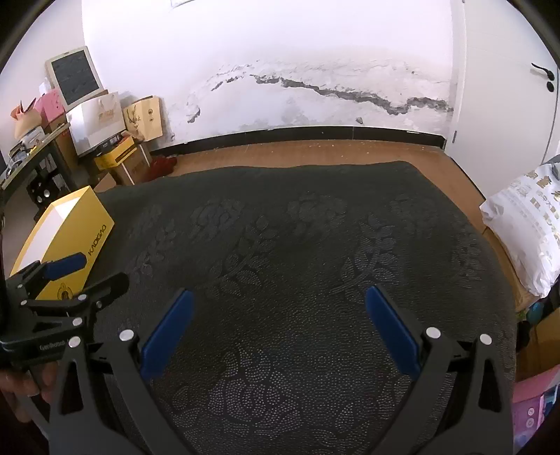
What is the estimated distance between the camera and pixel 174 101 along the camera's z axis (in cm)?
126.9

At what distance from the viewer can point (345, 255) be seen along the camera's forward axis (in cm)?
25.9

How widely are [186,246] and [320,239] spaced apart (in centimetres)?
19.5

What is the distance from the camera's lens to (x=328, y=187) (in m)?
0.36

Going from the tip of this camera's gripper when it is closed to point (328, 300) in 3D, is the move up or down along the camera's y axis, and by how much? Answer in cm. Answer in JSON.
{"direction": "down", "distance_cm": 4.1}

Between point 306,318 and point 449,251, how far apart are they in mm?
223

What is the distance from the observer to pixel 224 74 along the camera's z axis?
3.754 feet

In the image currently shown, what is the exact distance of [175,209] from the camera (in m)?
0.36

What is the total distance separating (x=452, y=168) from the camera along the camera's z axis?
1121mm

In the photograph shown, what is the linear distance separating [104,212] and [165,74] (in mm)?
1429

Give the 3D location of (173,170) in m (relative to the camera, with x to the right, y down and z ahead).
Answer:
(-0.816, -0.445, 1.447)

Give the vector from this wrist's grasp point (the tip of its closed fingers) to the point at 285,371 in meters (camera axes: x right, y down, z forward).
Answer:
(0.003, 0.101, 0.045)

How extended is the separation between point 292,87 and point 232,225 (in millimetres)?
1305

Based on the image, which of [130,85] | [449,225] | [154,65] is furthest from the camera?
[130,85]

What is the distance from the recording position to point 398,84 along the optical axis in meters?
1.07

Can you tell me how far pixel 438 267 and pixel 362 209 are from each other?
14.5 cm

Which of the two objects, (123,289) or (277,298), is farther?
(277,298)

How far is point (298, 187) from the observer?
1.197 ft

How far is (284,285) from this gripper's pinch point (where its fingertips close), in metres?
0.12

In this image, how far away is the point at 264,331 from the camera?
20.6cm

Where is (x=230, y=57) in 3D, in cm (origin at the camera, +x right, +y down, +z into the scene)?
(-33.7, -113.5, 105.4)

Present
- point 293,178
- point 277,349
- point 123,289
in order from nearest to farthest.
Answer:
point 123,289
point 277,349
point 293,178

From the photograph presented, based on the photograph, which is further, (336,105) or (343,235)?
(336,105)

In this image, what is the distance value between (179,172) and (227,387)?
1538mm

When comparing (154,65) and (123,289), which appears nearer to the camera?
(123,289)

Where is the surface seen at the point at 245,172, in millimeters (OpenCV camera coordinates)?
(-72, -114, 417)

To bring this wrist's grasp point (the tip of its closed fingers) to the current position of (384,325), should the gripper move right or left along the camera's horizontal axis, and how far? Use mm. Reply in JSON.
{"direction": "right", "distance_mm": 48}
